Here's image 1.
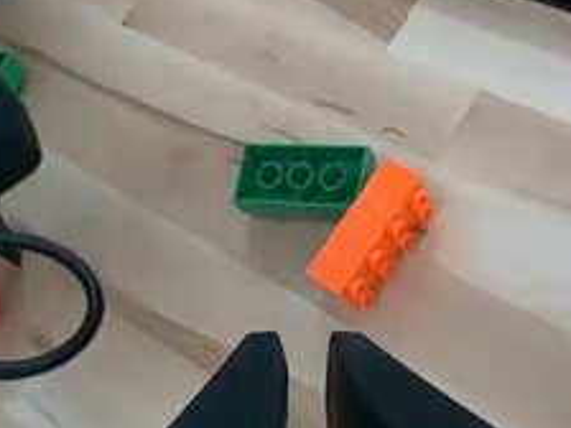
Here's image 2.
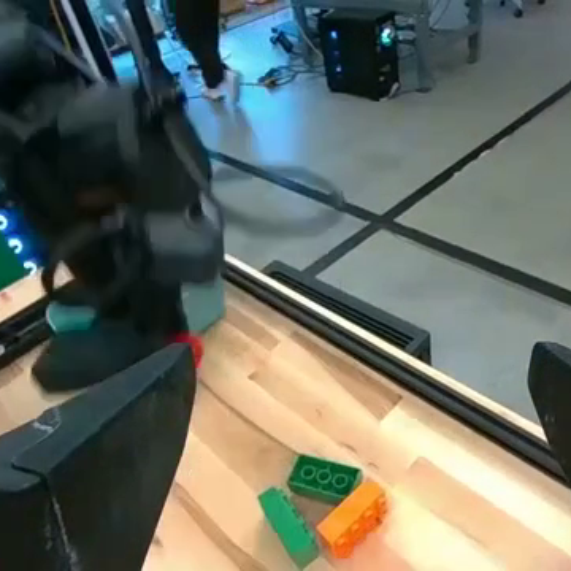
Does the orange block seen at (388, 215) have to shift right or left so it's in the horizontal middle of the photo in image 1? Left
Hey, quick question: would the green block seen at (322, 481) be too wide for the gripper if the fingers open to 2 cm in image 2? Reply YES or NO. YES
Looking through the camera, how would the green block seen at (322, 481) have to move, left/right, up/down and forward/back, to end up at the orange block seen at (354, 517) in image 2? Right: 2.7 cm; down: 1.6 cm; back: 3.8 cm
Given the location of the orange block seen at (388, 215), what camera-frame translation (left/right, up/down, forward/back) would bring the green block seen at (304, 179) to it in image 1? Right: 3.4 cm; down: 1.8 cm; back: 4.2 cm
